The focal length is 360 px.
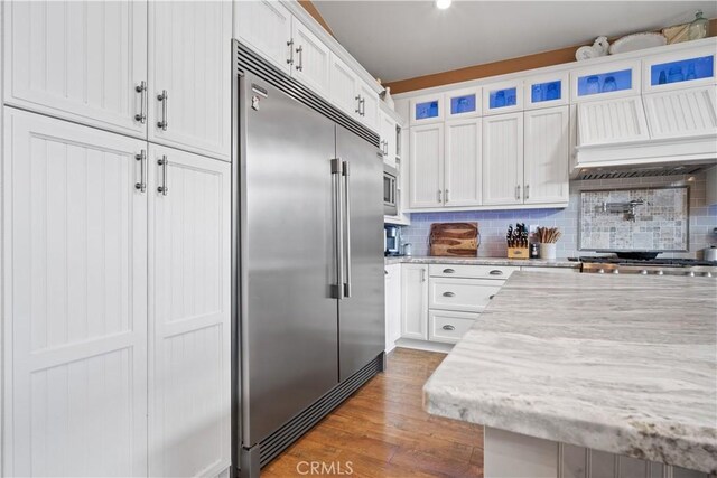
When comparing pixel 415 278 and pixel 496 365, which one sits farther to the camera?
pixel 415 278

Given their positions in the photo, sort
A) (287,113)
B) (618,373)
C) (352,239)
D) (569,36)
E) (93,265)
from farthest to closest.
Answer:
1. (569,36)
2. (352,239)
3. (287,113)
4. (93,265)
5. (618,373)

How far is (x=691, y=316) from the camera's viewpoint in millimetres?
757

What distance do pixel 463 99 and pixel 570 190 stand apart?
1362 millimetres

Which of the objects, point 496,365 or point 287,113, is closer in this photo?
point 496,365

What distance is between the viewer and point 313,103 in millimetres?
2098

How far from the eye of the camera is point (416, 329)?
3443mm

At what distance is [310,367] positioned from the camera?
6.47 feet

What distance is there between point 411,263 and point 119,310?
104 inches

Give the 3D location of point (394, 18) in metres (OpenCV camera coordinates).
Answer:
(0.30, -1.81, 2.97)

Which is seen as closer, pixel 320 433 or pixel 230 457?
pixel 230 457

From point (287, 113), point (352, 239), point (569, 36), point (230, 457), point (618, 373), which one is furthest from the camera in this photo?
point (569, 36)

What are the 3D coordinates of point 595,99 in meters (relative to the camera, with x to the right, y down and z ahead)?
(2.03, -1.20, 3.12)

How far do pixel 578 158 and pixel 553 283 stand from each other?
2130 mm

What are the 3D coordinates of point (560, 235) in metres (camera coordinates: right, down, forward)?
(1.93, -0.03, 3.47)

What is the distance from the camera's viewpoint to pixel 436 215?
3990 millimetres

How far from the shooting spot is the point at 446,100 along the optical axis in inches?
144

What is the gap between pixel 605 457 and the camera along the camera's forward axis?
45 centimetres

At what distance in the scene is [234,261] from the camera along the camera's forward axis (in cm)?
155

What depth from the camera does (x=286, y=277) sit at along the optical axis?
5.82ft

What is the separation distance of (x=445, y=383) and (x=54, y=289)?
1.09 m

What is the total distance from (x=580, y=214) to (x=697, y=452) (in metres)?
3.63

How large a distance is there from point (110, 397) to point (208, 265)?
0.53 meters
